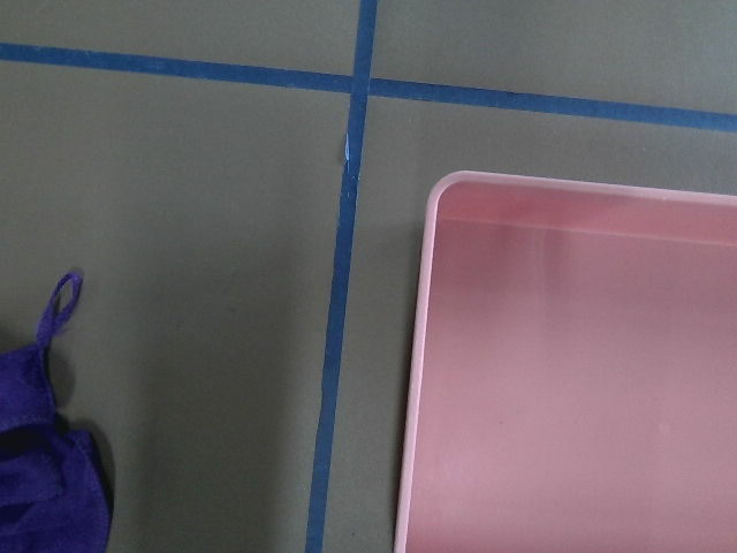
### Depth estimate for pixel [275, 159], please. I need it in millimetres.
316 millimeters.

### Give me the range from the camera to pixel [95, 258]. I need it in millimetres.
319 millimeters.

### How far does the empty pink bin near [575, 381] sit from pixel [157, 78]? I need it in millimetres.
306 millimeters.

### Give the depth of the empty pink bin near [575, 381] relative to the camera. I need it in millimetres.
316 millimeters.

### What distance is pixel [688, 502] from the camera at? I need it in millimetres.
318 millimeters.

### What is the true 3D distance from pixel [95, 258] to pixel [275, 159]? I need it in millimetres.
124 millimeters.

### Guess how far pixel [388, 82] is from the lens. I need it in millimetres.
314 millimeters.

